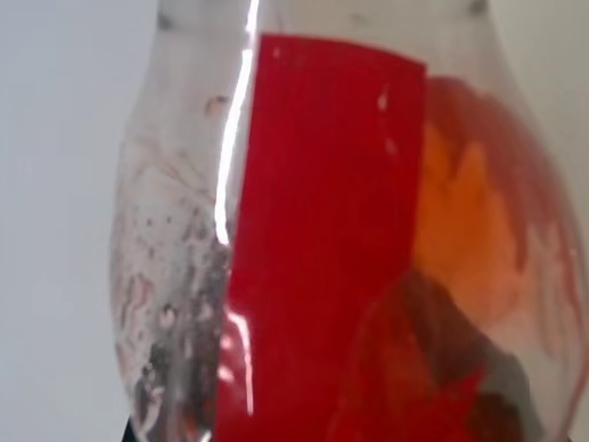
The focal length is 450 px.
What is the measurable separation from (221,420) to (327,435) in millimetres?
16

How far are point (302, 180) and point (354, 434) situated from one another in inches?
4.27

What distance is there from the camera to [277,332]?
9.7 centimetres

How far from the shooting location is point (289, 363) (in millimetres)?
80

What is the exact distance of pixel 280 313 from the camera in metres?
0.11

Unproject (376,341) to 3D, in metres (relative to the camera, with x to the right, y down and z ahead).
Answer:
(0.016, 0.024, 0.091)

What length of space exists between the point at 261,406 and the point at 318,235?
0.09 m

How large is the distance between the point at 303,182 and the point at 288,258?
32 millimetres

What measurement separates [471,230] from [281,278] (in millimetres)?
91

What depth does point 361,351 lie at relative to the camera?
0.283ft

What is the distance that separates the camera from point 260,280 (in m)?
0.13

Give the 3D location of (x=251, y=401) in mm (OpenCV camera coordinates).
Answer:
(-7, 29, 73)

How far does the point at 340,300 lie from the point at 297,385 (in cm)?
5.8

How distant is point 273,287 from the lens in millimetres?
129

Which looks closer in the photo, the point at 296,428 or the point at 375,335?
the point at 296,428

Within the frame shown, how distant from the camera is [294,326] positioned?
0.10m

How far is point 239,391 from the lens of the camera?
0.07 m

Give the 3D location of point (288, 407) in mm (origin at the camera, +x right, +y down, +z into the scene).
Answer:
(-1, 29, 71)

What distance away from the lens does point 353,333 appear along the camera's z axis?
0.309ft
